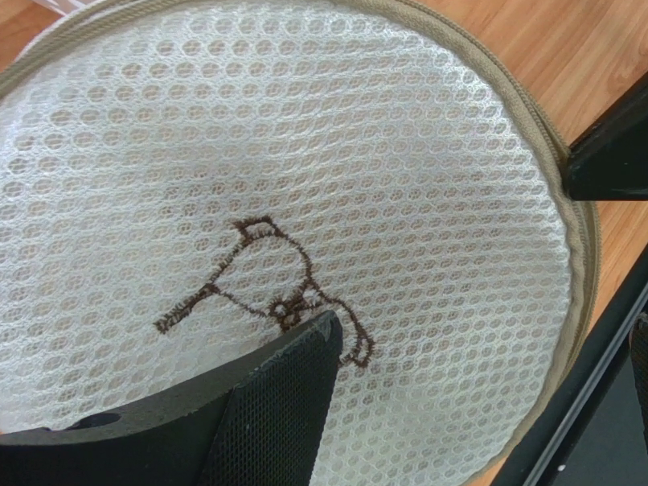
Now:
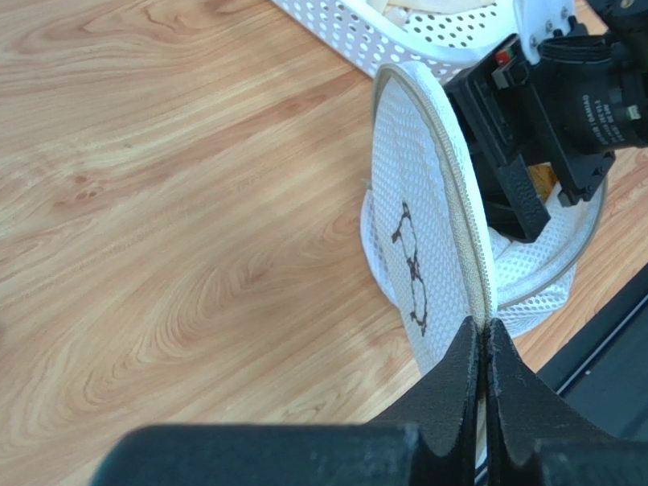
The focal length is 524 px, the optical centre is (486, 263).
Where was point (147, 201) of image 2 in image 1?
out of view
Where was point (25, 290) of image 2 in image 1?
out of view
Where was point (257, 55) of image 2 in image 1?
out of view
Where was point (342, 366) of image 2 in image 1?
out of view
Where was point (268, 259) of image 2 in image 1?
out of view
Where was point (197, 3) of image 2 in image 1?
out of view
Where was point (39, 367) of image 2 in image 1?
out of view
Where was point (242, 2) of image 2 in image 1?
out of view
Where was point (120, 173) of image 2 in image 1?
out of view
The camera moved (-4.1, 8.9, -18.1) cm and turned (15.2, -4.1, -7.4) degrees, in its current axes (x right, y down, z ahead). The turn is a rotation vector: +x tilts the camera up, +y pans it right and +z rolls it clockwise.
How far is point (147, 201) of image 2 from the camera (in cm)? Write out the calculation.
In image 1: out of view, so can't triangulate
Depth: about 32.6 cm
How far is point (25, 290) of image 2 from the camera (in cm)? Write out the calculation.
In image 1: out of view, so can't triangulate
Depth: about 28.8 cm
